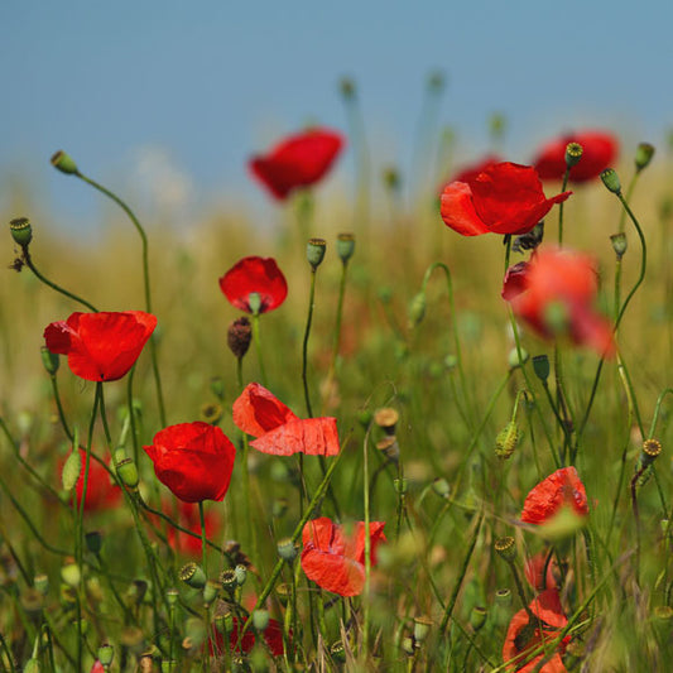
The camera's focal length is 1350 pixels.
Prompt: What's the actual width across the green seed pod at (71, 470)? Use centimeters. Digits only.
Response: 0.9

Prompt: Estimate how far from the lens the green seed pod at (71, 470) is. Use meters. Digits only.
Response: 0.668

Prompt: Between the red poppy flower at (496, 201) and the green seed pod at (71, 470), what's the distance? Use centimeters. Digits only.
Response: 24.6

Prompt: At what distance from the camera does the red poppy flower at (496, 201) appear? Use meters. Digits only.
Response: 0.642

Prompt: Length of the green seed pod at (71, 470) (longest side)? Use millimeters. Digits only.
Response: 21

